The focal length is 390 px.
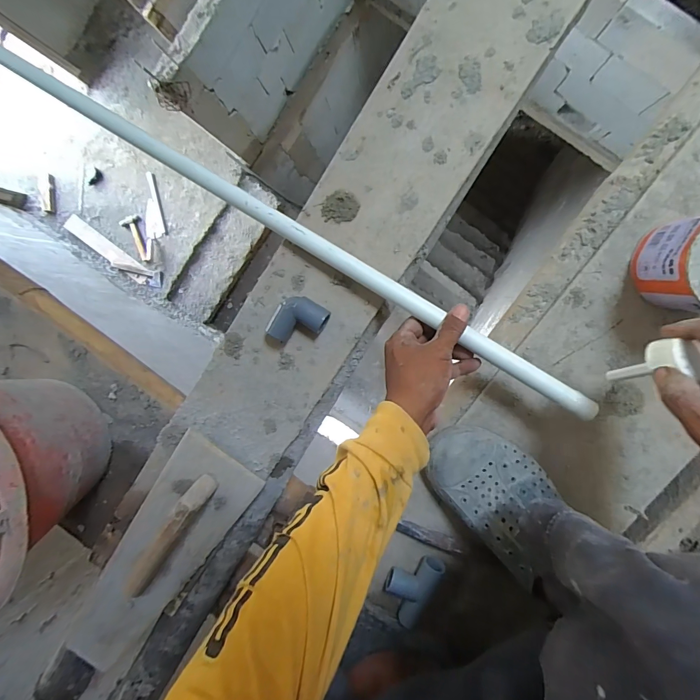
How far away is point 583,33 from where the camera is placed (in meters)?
1.404

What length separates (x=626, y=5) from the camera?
4.031 feet

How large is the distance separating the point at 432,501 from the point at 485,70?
0.503 m

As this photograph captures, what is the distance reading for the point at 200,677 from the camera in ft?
0.785

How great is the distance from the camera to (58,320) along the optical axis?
55.6 cm

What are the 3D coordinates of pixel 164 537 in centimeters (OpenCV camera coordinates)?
(-20.6, 20.8, 44.5)

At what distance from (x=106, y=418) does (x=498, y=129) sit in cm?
64.6

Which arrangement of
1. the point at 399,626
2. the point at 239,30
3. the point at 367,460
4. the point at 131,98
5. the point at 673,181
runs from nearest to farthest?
the point at 367,460, the point at 673,181, the point at 399,626, the point at 239,30, the point at 131,98

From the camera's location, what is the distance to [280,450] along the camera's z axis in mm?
488

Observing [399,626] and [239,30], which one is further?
[239,30]

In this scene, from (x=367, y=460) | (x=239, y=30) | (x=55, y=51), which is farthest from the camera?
(x=55, y=51)

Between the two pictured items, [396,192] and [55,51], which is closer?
[396,192]

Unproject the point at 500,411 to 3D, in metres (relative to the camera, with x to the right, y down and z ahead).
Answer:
(0.184, 0.075, 0.465)

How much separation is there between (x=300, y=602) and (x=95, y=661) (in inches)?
21.72

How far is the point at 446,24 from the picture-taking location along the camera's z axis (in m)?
0.393

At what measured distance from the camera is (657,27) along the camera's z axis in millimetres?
1190

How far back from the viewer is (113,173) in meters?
2.262

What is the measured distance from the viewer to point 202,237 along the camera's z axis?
2300 mm

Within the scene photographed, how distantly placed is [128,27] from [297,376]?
2635mm

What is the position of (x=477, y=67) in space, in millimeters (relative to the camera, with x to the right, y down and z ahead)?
(137, -303, 396)

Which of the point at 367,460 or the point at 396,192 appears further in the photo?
the point at 396,192

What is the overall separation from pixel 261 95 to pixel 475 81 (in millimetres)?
1854

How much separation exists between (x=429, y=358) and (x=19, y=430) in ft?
1.528
